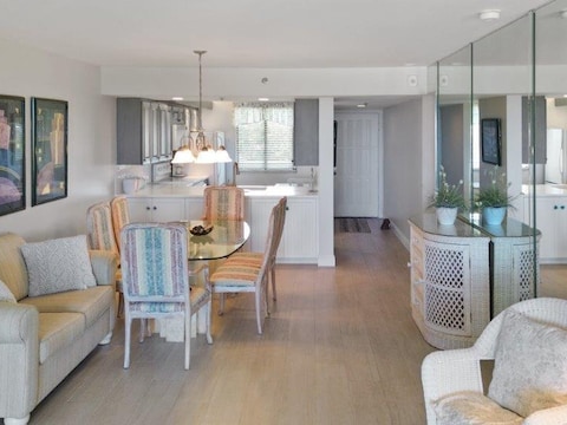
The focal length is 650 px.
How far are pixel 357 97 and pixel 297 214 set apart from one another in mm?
1536

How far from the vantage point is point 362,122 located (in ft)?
38.8

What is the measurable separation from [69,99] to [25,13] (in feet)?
7.67

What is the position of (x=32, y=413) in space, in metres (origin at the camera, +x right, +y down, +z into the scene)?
(-1.41, 1.14, 3.69)

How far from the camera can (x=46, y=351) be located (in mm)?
3661

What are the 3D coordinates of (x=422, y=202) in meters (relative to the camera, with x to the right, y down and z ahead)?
(1.66, -0.12, 7.70)

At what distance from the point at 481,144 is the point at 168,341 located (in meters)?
2.92

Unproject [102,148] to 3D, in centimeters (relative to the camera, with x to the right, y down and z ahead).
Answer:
(-200, -71, 722)

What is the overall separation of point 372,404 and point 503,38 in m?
2.71

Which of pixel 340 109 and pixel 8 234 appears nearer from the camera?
pixel 8 234

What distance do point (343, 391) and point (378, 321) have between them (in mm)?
1550

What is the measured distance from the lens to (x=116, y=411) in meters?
3.71

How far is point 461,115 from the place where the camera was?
5.91m

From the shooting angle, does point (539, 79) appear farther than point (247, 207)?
No

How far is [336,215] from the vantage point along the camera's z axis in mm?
12008

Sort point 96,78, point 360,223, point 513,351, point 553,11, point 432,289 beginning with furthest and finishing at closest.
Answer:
point 360,223
point 96,78
point 432,289
point 553,11
point 513,351

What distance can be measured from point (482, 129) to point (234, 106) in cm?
615

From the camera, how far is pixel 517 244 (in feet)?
14.0

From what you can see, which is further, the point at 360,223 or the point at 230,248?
the point at 360,223

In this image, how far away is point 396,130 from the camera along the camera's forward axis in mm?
9984

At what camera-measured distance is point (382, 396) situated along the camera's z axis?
12.7ft

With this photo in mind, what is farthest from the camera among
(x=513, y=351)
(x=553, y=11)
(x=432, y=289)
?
(x=432, y=289)

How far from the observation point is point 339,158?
1192 cm
